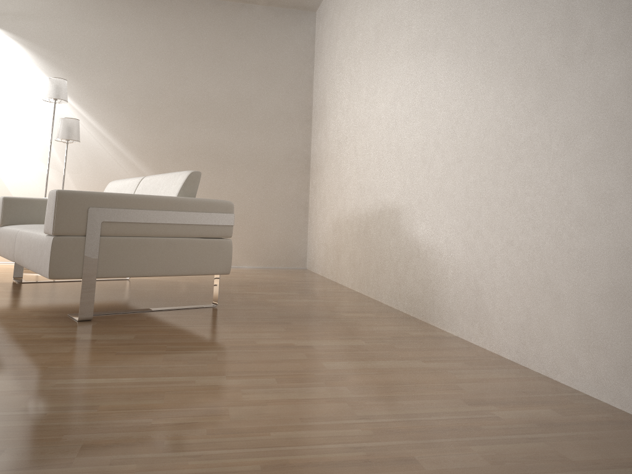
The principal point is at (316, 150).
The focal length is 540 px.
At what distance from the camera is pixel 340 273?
4311 millimetres

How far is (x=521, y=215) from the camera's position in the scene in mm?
1961

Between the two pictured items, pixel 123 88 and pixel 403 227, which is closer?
pixel 403 227

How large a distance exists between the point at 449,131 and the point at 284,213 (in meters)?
3.30

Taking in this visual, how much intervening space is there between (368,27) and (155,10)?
268cm

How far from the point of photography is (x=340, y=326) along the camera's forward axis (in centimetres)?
251

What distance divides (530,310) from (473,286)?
40 cm

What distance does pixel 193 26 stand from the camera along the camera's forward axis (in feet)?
18.7

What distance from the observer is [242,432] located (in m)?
1.20

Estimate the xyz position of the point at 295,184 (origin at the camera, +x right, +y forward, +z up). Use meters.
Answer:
(-0.22, 5.71, -0.36)

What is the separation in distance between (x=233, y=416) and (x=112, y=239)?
1.44 m

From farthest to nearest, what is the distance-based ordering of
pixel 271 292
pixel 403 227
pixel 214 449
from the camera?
1. pixel 271 292
2. pixel 403 227
3. pixel 214 449

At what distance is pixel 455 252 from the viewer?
244 cm

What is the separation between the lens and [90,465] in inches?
40.1

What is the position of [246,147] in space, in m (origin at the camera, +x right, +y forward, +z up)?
(-0.73, 5.65, 0.03)

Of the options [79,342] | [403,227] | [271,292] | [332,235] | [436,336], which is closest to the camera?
[79,342]

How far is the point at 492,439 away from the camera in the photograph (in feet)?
4.00

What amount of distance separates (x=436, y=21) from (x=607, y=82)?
1334mm

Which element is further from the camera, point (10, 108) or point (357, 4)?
point (10, 108)

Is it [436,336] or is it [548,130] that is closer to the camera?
[548,130]

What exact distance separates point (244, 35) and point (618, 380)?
4.97m

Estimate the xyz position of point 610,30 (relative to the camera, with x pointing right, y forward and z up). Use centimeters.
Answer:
(87, 159, 35)

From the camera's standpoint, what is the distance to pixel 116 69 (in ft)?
17.9
